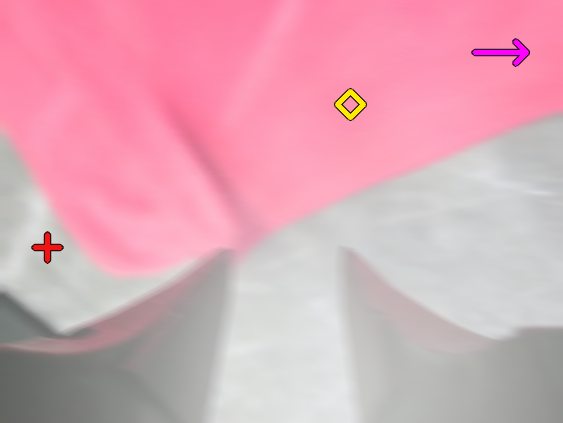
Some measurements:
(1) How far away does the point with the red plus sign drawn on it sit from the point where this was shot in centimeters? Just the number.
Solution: 22.9
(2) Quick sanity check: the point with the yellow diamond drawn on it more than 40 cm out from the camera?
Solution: No.
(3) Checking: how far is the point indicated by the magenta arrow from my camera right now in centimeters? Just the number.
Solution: 18.0
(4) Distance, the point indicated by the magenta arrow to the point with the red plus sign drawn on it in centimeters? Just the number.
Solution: 26.3
